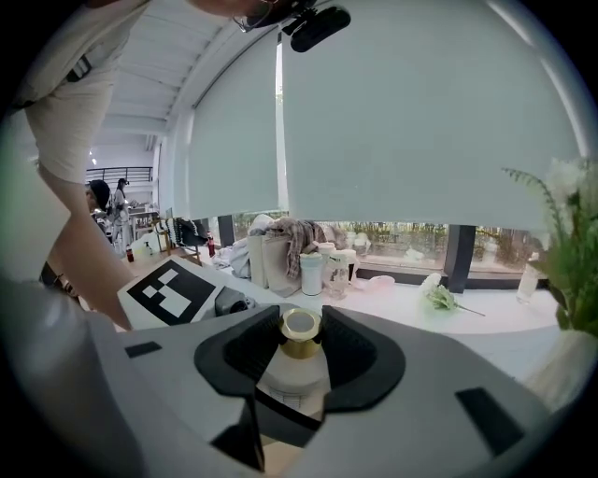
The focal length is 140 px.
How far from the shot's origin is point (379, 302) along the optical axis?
1.582ft

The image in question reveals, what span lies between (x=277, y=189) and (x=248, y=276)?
523mm

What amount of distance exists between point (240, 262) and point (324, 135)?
2.592 ft

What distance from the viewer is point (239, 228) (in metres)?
1.358

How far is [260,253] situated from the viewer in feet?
2.059

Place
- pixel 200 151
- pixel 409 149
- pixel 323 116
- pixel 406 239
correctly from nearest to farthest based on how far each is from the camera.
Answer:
1. pixel 409 149
2. pixel 323 116
3. pixel 406 239
4. pixel 200 151

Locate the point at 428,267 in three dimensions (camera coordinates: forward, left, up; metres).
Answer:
(0.567, -0.648, -0.152)

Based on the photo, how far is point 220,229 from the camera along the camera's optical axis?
131.7 cm

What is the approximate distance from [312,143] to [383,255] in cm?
71.6

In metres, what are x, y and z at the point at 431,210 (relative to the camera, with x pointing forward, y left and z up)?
(0.421, -0.496, 0.104)

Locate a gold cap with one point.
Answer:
[300,328]

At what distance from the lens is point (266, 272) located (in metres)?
0.607

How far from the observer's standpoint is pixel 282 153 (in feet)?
2.462

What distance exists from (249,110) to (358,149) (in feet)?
2.971

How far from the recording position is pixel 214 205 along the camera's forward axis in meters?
1.226

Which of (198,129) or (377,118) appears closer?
(377,118)

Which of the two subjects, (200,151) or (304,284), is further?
(200,151)

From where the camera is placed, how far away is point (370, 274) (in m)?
0.671
